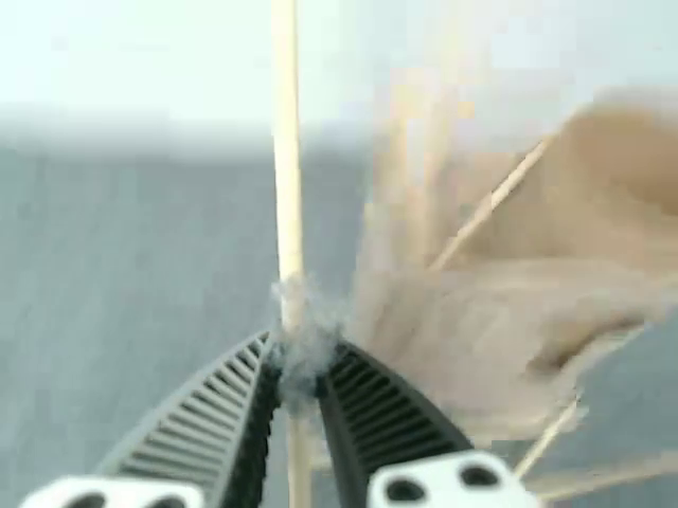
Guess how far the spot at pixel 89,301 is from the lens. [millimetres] It's about 289 mm away.
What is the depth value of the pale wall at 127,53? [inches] Around 14.0 in.
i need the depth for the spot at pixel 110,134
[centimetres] 33.1 cm from the camera.
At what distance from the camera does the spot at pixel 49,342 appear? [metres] Approximately 0.278 m.
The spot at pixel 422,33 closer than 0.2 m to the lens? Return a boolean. false
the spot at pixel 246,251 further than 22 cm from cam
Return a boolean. true
